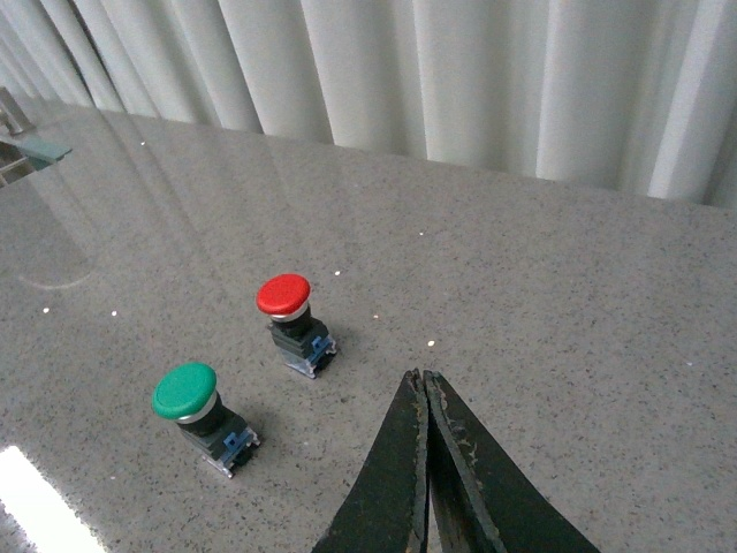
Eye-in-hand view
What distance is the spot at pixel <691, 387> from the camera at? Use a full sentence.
The spot at pixel <691, 387> is at a depth of 29.7cm.
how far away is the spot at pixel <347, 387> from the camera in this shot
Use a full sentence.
In camera coordinates, the spot at pixel <347, 387> has a depth of 34.6cm.
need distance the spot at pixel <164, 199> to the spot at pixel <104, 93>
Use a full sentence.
The Euclidean distance from the spot at pixel <164, 199> to the spot at pixel <104, 93> measures 51.0cm.
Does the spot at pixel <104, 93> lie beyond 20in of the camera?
Yes.
